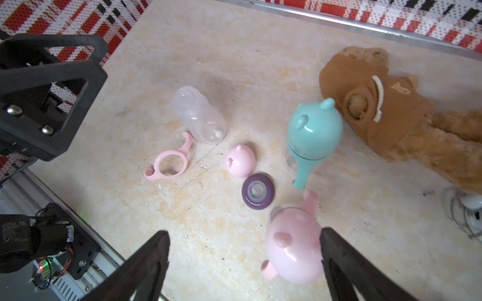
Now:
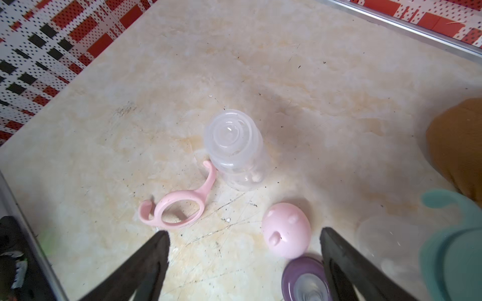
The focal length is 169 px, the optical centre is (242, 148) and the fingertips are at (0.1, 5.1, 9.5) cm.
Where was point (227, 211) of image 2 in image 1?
[204, 161]
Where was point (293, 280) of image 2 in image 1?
[247, 187]
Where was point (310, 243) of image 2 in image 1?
[257, 166]
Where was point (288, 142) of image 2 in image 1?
[238, 109]
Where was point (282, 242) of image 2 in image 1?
[234, 163]
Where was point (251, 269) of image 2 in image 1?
[223, 191]
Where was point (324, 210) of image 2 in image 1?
[265, 145]
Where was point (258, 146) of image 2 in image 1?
[206, 103]
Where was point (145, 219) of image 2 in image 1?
[148, 175]
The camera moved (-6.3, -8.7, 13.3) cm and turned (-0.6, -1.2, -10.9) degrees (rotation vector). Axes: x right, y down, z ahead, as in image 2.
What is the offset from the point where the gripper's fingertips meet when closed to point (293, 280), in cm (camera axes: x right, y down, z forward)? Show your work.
In image 1: (247, 187)
Lens distortion: small
With the camera's turn undone = (247, 187) rotated by (0.6, 1.2, 10.9) degrees = (243, 186)
Shift in y = 186 − 280 = -94 px
Pixels from centre = 186 − 148 = 38 px
Depth = (focal length × move down − pixels from centre × move ahead) ÷ shift = (169 × (-8.7) − 38 × 13.3) ÷ (-94) = (-1470.3 − 505.4) ÷ (-94) = -1975.7 ÷ (-94) = 21.0 cm
Right of the camera ≈ 6.3 cm
Down from the camera ≈ 15.3 cm
Offset = (right, down, depth) − fingertips = (6.3, 15.3, 21.0) − (0.1, 5.1, 9.5) = (6.2, 10.2, 11.5) cm
Between the fingers? no
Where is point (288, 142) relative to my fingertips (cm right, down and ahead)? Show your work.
In image 1: (238, 109)
Lens distortion: small
With the camera's turn undone = (238, 109) rotated by (0.6, 1.2, 10.9) degrees = (249, 107)
Shift in x = 249 − 288 = -39 px
Pixels from centre = 249 − 242 = 7 px
Depth = (focal length × move right − pixels from centre × move ahead) ÷ shift = (169 × (-6.3) − 7 × 13.3) ÷ (-39) = (-1064.7 − 93.1) ÷ (-39) = -1157.8 ÷ (-39) = 29.7 cm
Right of the camera = (x − centre x) × depth ÷ focal length = (288 − 242) × 29.7 ÷ 169 = 8.1 cm
Down from the camera = (y − centre y) × depth ÷ focal length = (142 − 148) × 29.7 ÷ 169 = -1.1 cm
Offset = (right, down, depth) − fingertips = (8.1, -1.1, 29.7) − (0.1, 5.1, 9.5) = (8.0, -6.2, 20.2) cm
Between the fingers? no
